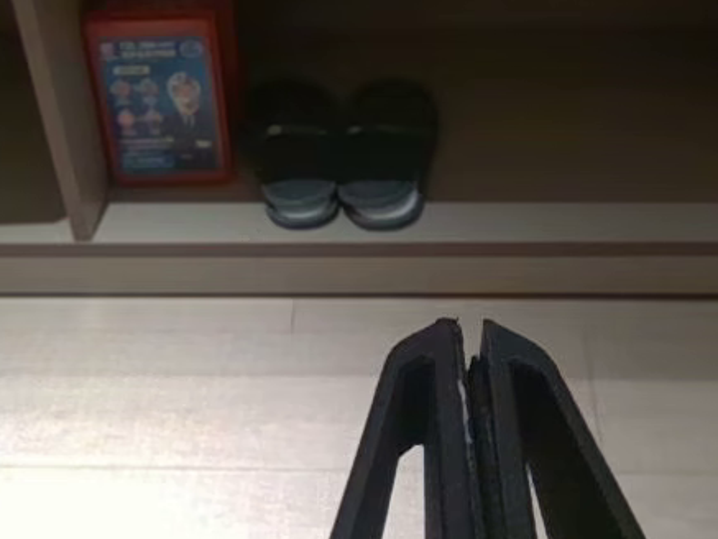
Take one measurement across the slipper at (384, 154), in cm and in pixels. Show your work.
Actual size ≈ 9.4 cm
Endpoints: (346, 150), (431, 159)
Size in pixels = √((431 - 346)² + (159 - 150)²) = 85 px
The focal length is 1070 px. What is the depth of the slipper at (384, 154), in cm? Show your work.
Distance = focal length × actual size / size in pixels = 1070 × 9.4 / 85 = 118.3 cm
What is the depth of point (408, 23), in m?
1.472
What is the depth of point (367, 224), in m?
1.130
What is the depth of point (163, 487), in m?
0.988
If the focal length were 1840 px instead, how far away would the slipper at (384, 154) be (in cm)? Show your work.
Distance = focal length × actual size / size in pixels = 1840 × 9.4 / 85 = 203.5 cm
